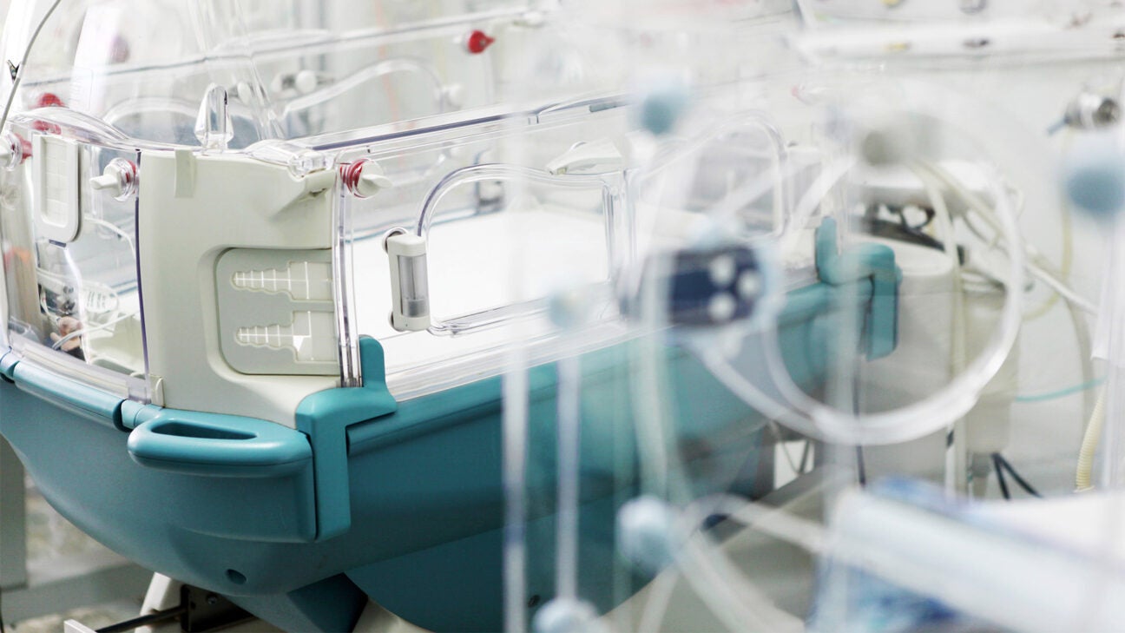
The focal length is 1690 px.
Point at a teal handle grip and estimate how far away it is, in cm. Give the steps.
Position in the image: (219, 446)
Edges: (128, 439), (311, 453)
Size in pixels = √((311 − 128)² + (453 − 439)²) = 184 px
Real size ≈ 15.0 cm
Distance = focal length × real size / size in pixels = 1690 × 15.0 / 184 = 137.8 cm
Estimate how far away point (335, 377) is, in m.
1.441
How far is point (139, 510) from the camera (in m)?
1.501
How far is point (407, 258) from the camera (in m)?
1.437
